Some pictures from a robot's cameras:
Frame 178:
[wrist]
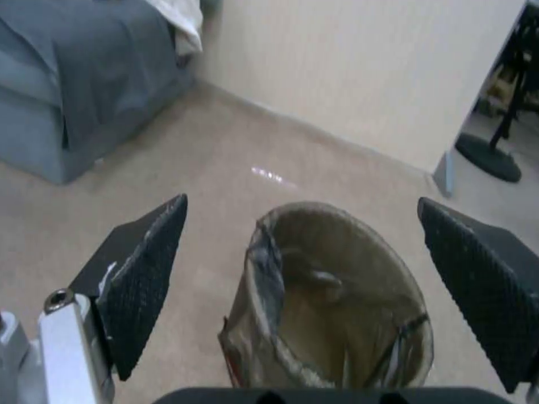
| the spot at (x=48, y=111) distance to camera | 59.3 cm. |
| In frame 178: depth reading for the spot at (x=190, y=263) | 64.5 cm. |
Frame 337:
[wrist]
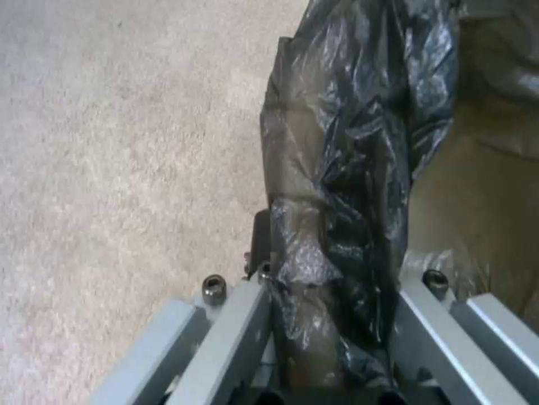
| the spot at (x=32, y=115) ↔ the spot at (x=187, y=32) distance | 21.6 cm. |
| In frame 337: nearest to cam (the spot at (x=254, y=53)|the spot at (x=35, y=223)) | The spot at (x=35, y=223). |
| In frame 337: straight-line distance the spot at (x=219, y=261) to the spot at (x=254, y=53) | 23.0 cm. |
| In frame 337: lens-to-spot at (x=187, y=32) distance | 39.9 cm. |
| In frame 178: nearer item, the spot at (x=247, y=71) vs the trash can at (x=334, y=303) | The trash can at (x=334, y=303). |
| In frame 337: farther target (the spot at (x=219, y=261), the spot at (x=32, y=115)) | The spot at (x=32, y=115). |
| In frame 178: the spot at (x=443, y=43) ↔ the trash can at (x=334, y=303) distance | 101.2 cm. |
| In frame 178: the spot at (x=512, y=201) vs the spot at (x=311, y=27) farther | The spot at (x=512, y=201). |
